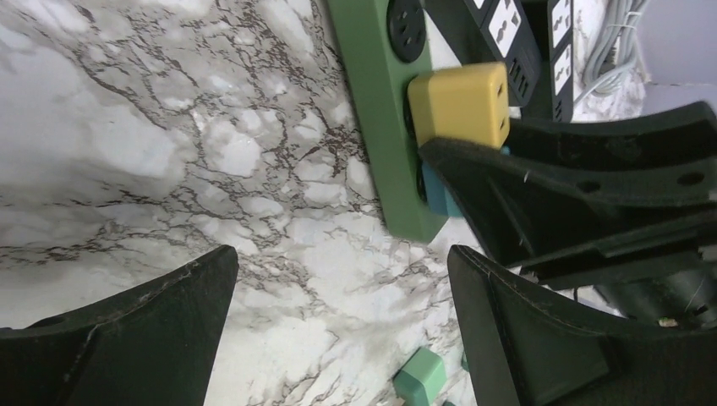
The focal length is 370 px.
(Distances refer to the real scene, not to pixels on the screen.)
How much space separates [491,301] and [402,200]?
135mm

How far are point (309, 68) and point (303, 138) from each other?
0.04 m

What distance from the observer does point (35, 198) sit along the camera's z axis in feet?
0.43

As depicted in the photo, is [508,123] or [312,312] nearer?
[508,123]

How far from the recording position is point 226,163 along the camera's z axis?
0.18m

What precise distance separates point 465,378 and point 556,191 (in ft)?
1.18

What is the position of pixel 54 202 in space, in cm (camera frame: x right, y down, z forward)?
(-11.5, -0.2, 13.5)

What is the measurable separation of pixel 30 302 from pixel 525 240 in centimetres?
21.9

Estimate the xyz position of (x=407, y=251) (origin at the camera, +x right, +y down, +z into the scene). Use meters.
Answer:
(0.037, 0.036, 0.298)

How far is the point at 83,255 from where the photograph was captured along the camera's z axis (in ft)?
0.48

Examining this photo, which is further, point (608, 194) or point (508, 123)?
point (508, 123)

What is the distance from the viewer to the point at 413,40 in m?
0.19

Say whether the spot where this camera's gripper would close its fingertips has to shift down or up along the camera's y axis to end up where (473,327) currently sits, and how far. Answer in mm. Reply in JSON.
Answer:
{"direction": "down", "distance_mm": 21}

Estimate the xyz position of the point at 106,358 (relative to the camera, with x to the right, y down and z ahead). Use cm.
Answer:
(-4.9, 2.9, 7.0)

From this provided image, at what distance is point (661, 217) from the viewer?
145 millimetres

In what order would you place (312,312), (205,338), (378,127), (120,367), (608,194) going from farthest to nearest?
(312,312) → (378,127) → (608,194) → (205,338) → (120,367)

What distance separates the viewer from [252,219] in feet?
0.64

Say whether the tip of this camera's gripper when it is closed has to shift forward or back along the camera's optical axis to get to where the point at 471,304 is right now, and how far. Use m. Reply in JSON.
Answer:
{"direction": "back", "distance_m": 0.027}

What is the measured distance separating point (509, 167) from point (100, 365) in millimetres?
168

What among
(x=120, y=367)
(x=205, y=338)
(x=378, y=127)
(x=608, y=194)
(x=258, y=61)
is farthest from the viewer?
(x=378, y=127)

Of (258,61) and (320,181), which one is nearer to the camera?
(258,61)

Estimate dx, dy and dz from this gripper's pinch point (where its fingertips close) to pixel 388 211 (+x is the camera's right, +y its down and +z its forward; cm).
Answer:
(2.5, -1.6, 10.0)

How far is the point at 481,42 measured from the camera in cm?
25.1

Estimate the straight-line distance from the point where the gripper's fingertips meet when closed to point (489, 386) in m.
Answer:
0.07

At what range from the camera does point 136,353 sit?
79 millimetres

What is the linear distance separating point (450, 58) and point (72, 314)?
26.9 centimetres

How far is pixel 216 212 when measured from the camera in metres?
0.18
